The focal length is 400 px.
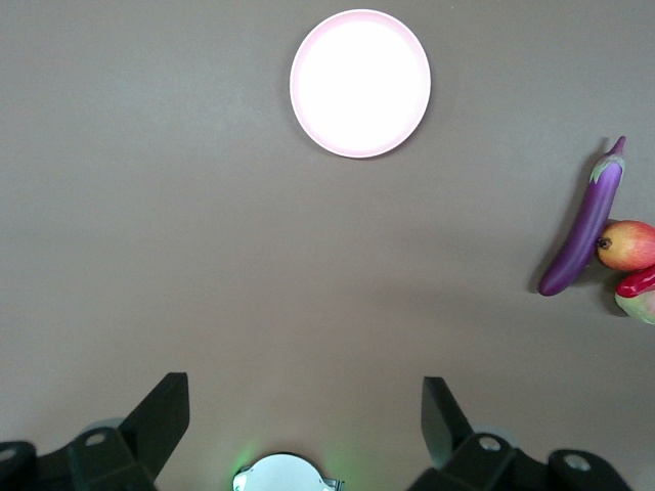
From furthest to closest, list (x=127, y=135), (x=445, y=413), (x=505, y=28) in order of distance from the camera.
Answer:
(x=127, y=135)
(x=505, y=28)
(x=445, y=413)

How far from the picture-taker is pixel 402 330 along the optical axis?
660 mm

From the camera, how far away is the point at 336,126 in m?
0.585

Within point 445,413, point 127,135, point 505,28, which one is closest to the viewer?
point 445,413

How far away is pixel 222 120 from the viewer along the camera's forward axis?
1.966 ft

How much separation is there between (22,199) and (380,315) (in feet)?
2.016

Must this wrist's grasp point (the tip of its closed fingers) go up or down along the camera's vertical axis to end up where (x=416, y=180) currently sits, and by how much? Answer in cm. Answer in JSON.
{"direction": "up", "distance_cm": 16.8}

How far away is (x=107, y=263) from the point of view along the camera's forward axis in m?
0.658

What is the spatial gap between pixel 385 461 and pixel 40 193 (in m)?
0.746

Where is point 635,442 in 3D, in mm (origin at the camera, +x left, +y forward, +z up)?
(-529, 685, -335)

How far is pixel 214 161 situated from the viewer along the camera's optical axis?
61.3 cm

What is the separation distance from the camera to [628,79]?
22.12 inches

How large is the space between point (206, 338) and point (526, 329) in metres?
0.537

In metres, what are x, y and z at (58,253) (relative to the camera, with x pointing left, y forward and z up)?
(0.454, 0.657, -0.006)

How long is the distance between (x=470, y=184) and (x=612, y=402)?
455mm

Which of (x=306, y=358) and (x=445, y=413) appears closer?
(x=445, y=413)

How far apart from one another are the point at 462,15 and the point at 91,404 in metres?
0.887

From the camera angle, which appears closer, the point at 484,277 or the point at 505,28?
the point at 505,28

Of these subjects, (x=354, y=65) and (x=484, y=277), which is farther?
(x=484, y=277)

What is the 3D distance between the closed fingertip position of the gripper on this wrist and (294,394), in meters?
0.566

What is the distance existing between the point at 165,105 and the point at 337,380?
52.3cm

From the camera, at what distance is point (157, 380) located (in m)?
0.701

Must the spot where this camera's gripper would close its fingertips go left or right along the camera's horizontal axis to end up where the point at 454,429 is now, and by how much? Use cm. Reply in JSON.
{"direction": "right", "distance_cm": 4.7}

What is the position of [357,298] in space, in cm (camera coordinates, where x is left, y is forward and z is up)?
(-4.4, 65.1, -7.9)

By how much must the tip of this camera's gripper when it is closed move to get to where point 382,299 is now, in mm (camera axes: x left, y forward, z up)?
(-94, 485, -18)

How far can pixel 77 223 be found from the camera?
0.645 meters

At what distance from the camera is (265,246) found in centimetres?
63.9
